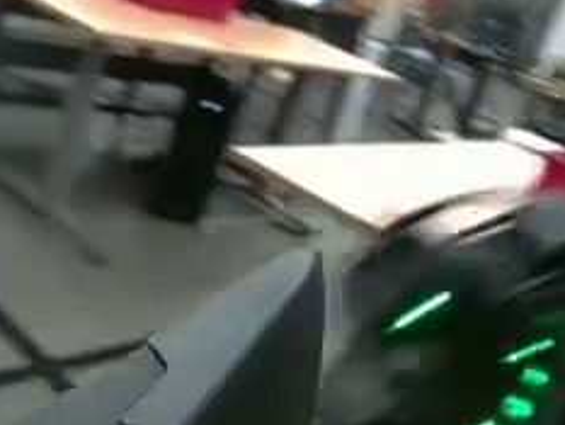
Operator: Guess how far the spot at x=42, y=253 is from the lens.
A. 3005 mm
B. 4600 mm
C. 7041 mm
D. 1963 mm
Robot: A
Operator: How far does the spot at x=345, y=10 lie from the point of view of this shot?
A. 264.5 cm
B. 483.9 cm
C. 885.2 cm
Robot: B
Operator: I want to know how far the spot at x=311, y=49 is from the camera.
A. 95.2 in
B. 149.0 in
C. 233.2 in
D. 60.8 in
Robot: B
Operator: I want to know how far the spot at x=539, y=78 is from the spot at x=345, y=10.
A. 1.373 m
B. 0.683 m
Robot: A
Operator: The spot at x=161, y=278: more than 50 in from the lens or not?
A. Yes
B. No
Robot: A
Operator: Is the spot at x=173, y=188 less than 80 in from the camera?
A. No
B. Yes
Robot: A
